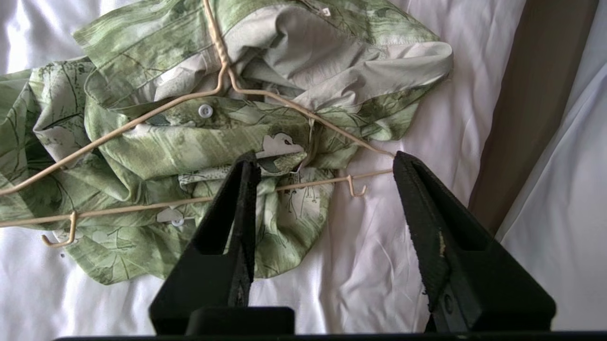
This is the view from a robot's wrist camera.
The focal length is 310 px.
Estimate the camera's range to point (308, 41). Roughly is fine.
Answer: Roughly 27 centimetres from the viewpoint.
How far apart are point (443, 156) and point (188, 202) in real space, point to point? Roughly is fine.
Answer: Approximately 32 centimetres.
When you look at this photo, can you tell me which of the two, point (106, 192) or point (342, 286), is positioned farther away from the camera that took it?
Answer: Probably point (342, 286).
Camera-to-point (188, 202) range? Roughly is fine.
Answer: 30 centimetres, roughly.
